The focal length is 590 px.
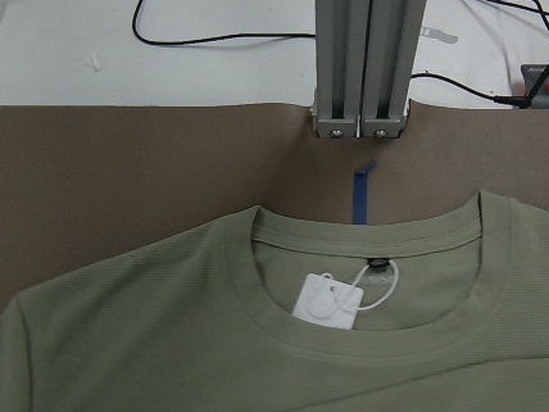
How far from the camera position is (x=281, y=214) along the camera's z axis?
0.43 metres

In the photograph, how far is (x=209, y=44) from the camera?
63.8cm

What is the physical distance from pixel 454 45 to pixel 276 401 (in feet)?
1.38

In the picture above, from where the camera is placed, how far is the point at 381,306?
1.285 feet

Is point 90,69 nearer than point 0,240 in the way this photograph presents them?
No

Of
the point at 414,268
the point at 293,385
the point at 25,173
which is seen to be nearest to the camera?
the point at 293,385

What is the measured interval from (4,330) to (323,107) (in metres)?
0.26

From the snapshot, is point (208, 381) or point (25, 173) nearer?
point (208, 381)

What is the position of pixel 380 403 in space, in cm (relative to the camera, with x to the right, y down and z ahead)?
(6.6, 12.4, 36.4)

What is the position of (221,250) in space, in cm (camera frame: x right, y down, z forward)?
(-3.7, 3.1, 41.7)

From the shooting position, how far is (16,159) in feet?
1.52

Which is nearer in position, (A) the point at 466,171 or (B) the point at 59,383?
(B) the point at 59,383

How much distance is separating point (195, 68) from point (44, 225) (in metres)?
0.26

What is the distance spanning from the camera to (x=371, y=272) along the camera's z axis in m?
0.40

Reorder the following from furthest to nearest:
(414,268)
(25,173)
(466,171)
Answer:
(25,173) → (466,171) → (414,268)

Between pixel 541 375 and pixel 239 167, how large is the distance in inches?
9.96

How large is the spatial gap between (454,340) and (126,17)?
0.49 m

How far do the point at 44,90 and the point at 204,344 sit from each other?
14.34 inches

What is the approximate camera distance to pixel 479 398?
360 millimetres

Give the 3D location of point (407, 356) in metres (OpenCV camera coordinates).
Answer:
(0.086, 0.097, 0.376)

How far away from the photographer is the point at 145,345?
1.293 ft

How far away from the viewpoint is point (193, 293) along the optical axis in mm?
407

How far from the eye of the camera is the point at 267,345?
387 millimetres
